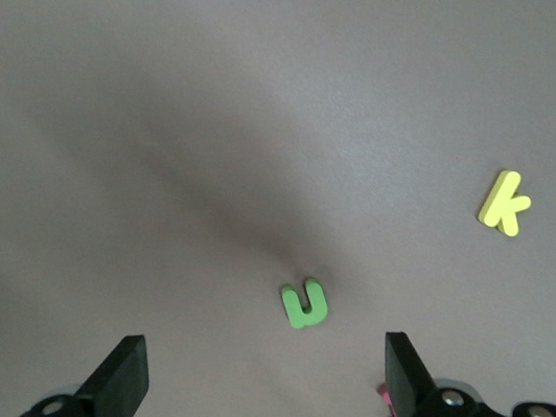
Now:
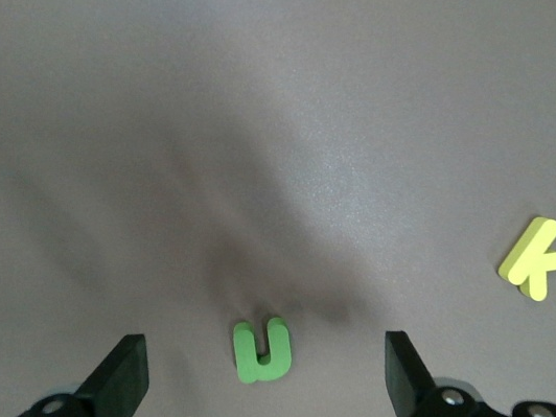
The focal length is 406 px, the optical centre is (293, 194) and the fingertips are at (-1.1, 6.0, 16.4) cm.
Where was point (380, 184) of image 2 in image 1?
[373, 165]
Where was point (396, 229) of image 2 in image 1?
[391, 198]
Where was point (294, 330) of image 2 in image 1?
[327, 286]
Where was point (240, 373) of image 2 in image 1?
[292, 321]
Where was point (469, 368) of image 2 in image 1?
[468, 295]
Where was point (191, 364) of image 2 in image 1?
[255, 319]
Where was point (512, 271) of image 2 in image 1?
[487, 216]
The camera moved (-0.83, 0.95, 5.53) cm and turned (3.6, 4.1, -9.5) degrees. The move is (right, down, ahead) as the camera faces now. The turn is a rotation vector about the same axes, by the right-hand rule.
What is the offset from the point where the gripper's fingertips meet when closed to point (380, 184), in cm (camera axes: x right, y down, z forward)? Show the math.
Match in image 1: (373, 165)
Lens distortion: small
With the camera's turn undone = (373, 165) rotated by (-3.6, -4.1, 9.5) degrees = (345, 202)
Parallax in x = 345 - 380 = -35 px
Pixels from centre = 345 - 293 = 52 px
Depth = (focal length · move right - pixels from centre · move ahead) / parallax = (406 · (-0.83) - 52 · 5.53) / (-35) = (-336.98 - 287.56) / (-35) = -624.54 / (-35) = 17.8 cm
Right of the camera = (x - centre x) · depth / focal length = (380 - 293) · 17.8 / 406 = 3.8 cm
Down from the camera = (y - centre y) · depth / focal length = (184 - 194) · 17.8 / 406 = -0.4 cm
Offset = (right, down, depth) - fingertips = (3.8, -0.4, 17.8) - (-1.1, 6.0, 16.4) = (4.9, -6.4, 1.4) cm
Between the fingers? no
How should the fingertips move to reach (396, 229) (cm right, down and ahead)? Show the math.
Match in image 1: (391, 198)
Lens distortion: small
With the camera's turn undone = (391, 198) rotated by (-3.6, -4.1, 9.5) degrees = (357, 237)
Parallax in x = 357 - 396 = -39 px
Pixels from centre = 357 - 293 = 64 px
Depth = (focal length · move right - pixels from centre · move ahead) / parallax = (406 · (-0.83) - 64 · 5.53) / (-39) = (-336.98 - 353.92) / (-39) = -690.9 / (-39) = 17.7 cm
Right of the camera = (x - centre x) · depth / focal length = (396 - 293) · 17.7 / 406 = 4.5 cm
Down from the camera = (y - centre y) · depth / focal length = (229 - 194) · 17.7 / 406 = 1.5 cm
Offset = (right, down, depth) - fingertips = (4.5, 1.5, 17.7) - (-1.1, 6.0, 16.4) = (5.6, -4.5, 1.3) cm
Between the fingers? no
